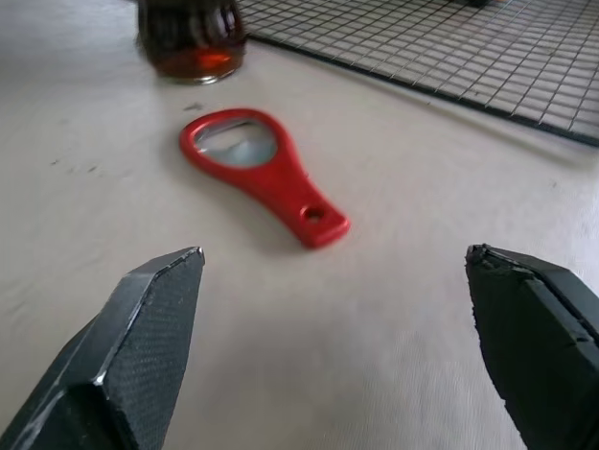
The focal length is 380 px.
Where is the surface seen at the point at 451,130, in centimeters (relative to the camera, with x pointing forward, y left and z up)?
(18.0, -7.3, 4.5)

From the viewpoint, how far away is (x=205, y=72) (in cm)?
20.7

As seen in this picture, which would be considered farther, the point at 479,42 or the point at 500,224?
the point at 479,42

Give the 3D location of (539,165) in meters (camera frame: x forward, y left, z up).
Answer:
(0.164, -0.104, 0.026)

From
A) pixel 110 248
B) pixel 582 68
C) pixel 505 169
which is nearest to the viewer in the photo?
pixel 110 248

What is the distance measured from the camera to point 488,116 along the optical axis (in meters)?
0.189

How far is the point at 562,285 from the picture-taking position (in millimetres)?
69

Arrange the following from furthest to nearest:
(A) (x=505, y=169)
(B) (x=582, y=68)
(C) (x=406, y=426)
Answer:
(B) (x=582, y=68) > (A) (x=505, y=169) > (C) (x=406, y=426)

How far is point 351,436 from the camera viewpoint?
9.0cm

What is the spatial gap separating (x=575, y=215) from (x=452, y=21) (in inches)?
7.42

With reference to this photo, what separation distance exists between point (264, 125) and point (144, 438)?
0.464 feet

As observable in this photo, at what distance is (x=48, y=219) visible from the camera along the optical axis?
0.448 feet

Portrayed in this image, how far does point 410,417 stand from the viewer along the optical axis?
9.3 cm

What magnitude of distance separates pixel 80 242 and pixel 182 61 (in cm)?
12.1

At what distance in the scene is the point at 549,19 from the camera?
27.4 cm

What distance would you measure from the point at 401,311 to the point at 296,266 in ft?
0.117

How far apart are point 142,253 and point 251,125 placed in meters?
0.085

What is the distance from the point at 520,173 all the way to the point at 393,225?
0.221 feet

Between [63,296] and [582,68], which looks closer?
[63,296]

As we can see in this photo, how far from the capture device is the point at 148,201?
14.4 centimetres

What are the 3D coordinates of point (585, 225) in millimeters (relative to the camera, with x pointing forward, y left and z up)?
(139, -105, 0)

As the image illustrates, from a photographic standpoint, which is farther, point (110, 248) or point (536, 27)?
point (536, 27)

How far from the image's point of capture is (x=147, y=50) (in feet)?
0.687
